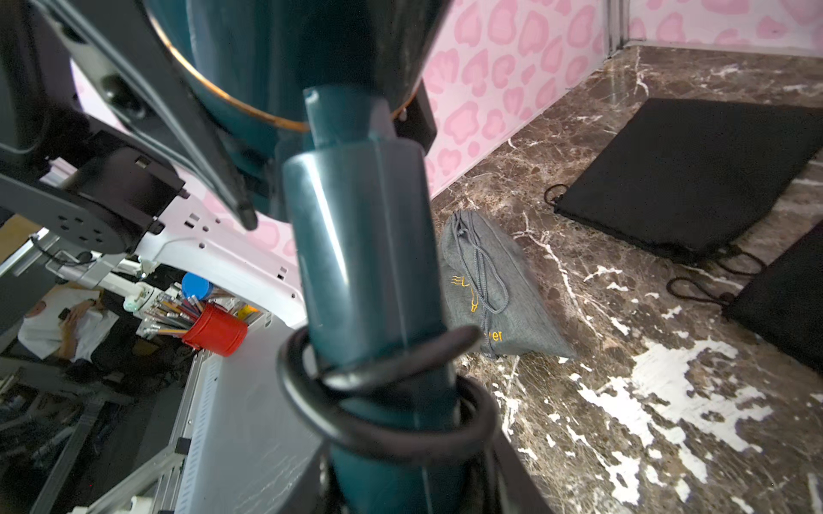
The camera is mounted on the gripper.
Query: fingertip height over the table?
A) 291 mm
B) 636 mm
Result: A) 291 mm
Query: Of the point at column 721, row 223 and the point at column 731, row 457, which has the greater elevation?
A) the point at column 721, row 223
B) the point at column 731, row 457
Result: A) the point at column 721, row 223
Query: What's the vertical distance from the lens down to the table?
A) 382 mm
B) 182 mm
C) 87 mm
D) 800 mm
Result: A) 382 mm
